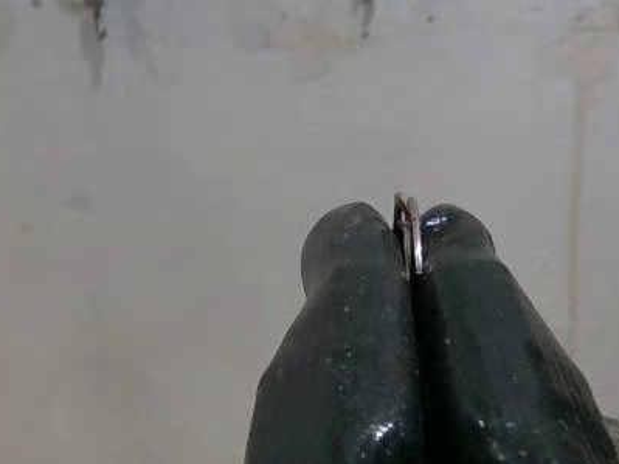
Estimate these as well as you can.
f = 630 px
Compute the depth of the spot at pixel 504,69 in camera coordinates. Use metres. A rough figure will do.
About 0.52 metres.
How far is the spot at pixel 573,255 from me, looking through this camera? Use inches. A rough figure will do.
About 23 inches.
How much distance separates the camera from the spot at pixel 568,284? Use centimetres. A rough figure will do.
About 60 centimetres.
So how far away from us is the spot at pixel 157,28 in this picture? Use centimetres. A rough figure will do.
About 57 centimetres.
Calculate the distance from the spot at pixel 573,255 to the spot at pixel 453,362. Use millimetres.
About 577 millimetres.
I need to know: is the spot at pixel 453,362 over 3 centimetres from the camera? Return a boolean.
True
